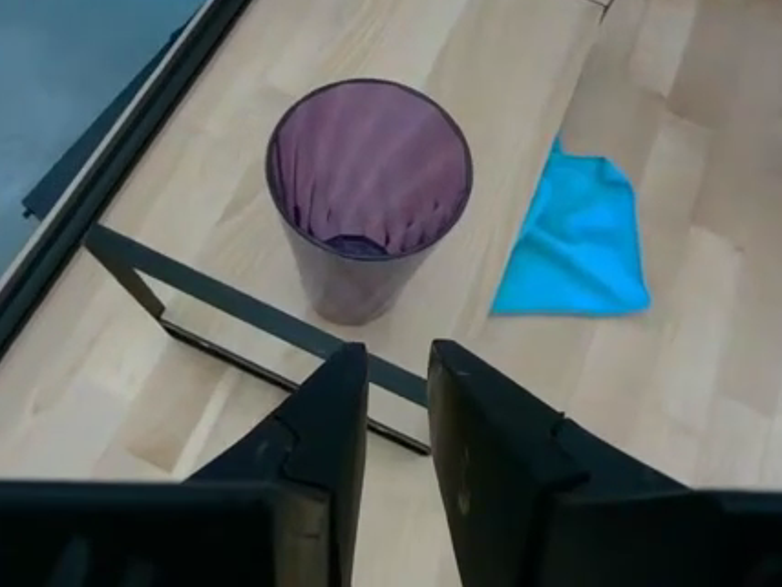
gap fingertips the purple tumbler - 21.8cm
